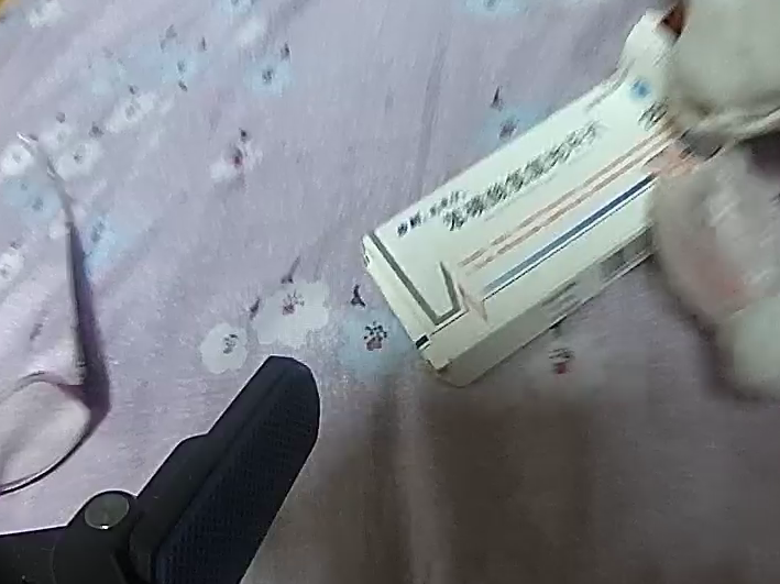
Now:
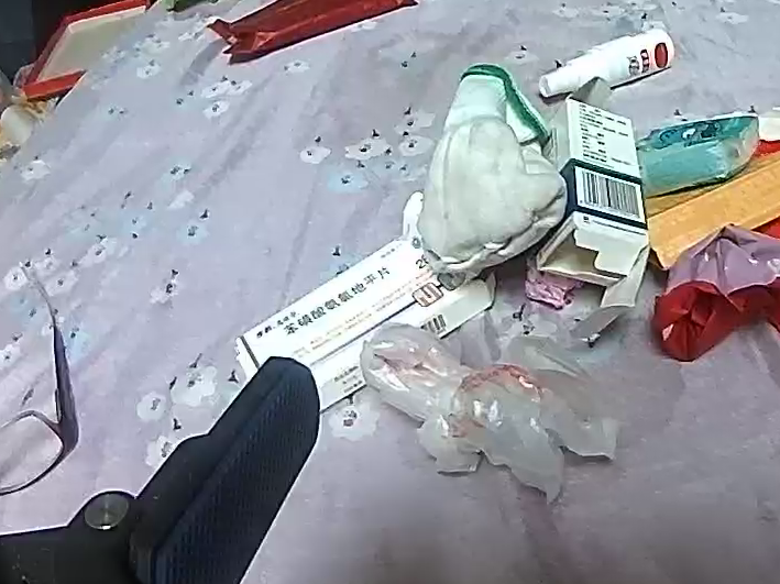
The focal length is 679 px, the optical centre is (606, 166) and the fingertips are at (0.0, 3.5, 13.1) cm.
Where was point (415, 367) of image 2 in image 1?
[719, 261]
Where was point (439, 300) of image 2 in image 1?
[688, 175]
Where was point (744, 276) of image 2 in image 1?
out of view
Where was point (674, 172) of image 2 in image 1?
out of view
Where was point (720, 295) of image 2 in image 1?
out of view
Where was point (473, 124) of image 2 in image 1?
out of view
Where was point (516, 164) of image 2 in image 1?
out of view
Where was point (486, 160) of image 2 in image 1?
out of view
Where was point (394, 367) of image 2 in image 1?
[695, 258]
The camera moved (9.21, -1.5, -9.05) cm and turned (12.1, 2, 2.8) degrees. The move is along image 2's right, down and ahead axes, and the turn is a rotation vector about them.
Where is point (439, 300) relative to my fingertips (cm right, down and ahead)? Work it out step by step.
Same point in image 1: (688, 175)
Lens distortion: small
Corrected for the turn = (688, 175) rotated by (-12.1, -2, -2.8) degrees = (670, 317)
Parallax in x = 670 - 439 = 231 px
Pixels from centre = 670 - 606 = 64 px
Depth = (focal length × move right - pixels from centre × move ahead) / parallax = (679 × 9.21 - 64 × (-9.05)) / 231 = (6253.59 - (-579.2)) / 231 = 6832.79 / 231 = 29.6 cm
Right of the camera ≈ -7.6 cm
Down from the camera ≈ 6.1 cm
From the fingertips = (right, down, depth) - fingertips = (-7.6, 6.1, 29.6) - (0.0, 3.5, 13.1) = (-7.6, 2.6, 16.5) cm
Is that point where the fingertips would close? no
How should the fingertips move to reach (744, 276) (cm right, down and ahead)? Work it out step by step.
Same point in image 1: out of view, so can't triangulate
Depth ≈ 25.5 cm
Right of the camera = (x - centre x) × depth / focal length = (744 - 606) × 25.5 / 679 = 5.2 cm
Down from the camera = (y - centre y) × depth / focal length = (276 - 166) × 25.5 / 679 = 4.1 cm
From the fingertips = (right, down, depth) - fingertips = (5.2, 4.1, 25.5) - (0.0, 3.5, 13.1) = (5.2, 0.6, 12.4) cm
Is that point where the fingertips would close? no
